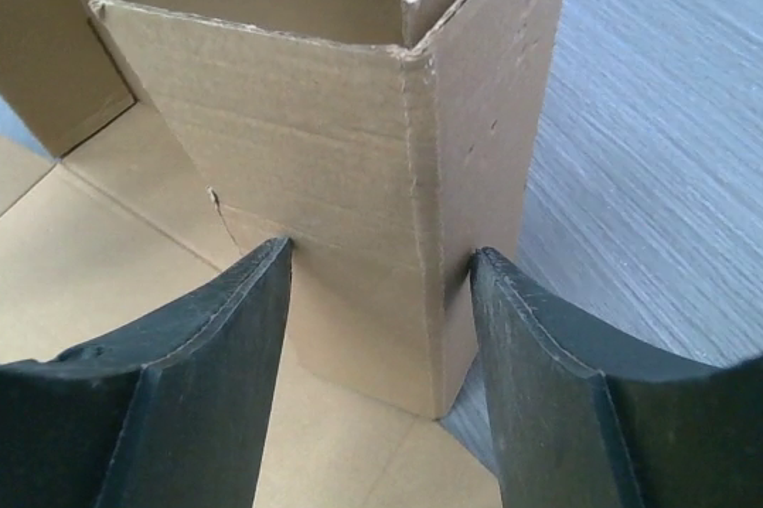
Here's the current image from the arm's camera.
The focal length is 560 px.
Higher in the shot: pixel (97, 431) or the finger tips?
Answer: The finger tips
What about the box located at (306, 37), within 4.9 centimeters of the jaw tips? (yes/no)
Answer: No
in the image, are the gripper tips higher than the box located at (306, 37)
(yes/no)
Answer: No
